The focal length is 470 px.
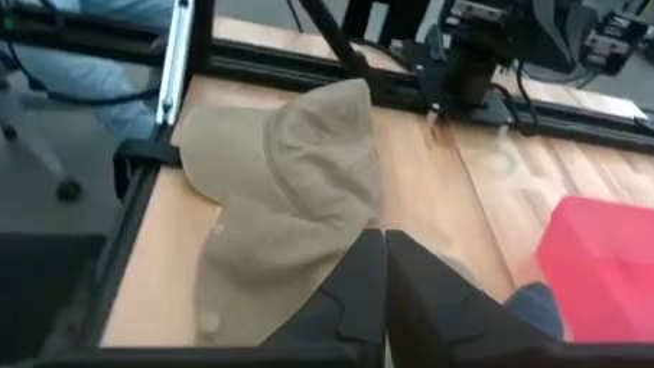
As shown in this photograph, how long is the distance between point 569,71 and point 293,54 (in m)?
0.368

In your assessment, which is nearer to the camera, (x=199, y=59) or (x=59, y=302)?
(x=59, y=302)

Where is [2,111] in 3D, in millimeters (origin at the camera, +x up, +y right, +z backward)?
(232, -1038, -1510)

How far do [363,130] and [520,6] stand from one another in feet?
0.641

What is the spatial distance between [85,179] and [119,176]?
1242mm

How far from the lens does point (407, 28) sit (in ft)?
3.050

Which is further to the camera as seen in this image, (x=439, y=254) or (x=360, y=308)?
(x=439, y=254)

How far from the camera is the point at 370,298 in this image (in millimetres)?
70

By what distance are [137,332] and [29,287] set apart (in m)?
0.082

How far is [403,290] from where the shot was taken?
82mm

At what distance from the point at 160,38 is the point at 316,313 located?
587 mm

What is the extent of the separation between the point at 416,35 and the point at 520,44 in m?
0.538

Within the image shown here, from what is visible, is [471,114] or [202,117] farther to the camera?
[471,114]

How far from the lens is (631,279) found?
0.474 meters

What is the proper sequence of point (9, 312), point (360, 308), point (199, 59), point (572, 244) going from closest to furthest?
point (360, 308), point (9, 312), point (572, 244), point (199, 59)

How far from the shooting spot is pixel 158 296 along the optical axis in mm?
347

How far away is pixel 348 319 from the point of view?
64 millimetres

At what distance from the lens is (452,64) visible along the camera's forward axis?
60.8 centimetres

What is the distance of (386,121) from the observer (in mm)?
598

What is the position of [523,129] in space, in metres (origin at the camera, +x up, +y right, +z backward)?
(0.077, 0.276, -0.641)

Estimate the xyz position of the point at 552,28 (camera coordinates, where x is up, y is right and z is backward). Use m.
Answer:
(0.135, 0.195, -0.390)

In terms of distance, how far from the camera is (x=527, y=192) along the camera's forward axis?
0.547 m

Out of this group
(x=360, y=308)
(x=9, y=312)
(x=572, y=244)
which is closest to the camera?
(x=360, y=308)
